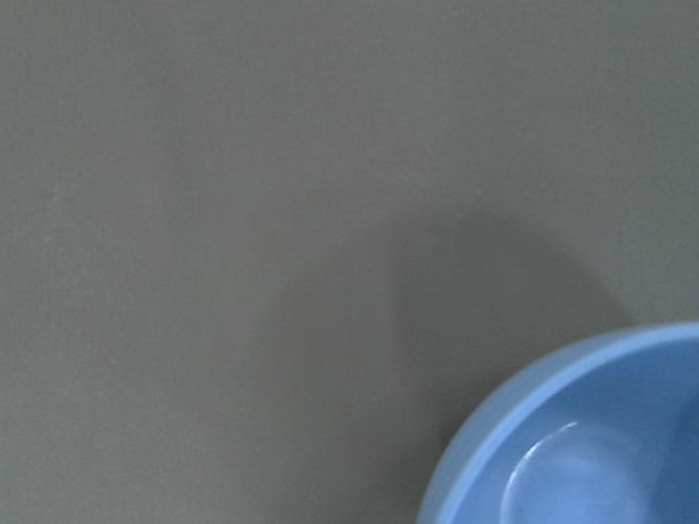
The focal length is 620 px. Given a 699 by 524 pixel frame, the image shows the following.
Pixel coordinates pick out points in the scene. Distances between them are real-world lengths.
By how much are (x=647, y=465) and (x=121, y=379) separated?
164mm

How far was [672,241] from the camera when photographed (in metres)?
0.206

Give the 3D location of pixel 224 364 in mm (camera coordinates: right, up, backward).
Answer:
(-37, -30, -186)

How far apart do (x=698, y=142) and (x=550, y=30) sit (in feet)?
0.208

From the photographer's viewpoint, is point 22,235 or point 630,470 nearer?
point 22,235

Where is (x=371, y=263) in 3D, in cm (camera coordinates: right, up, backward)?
(0.7, 0.0, -19.0)

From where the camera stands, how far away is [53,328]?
6.98 inches

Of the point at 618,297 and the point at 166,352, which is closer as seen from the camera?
the point at 166,352

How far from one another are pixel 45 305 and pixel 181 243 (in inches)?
1.60

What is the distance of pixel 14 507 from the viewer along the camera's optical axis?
0.182m

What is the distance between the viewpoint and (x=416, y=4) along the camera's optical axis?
182mm

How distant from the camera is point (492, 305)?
0.198 metres

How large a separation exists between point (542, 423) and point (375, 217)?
83mm

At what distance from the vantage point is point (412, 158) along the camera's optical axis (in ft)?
0.617

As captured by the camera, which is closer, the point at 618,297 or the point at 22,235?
the point at 22,235

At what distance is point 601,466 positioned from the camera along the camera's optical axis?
19.7cm

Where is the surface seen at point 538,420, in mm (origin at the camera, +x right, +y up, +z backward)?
(59, -49, -193)

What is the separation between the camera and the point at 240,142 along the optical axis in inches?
7.04

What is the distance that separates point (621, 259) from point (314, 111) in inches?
4.36

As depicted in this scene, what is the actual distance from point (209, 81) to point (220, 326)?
7.0 centimetres

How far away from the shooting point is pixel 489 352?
7.89 inches
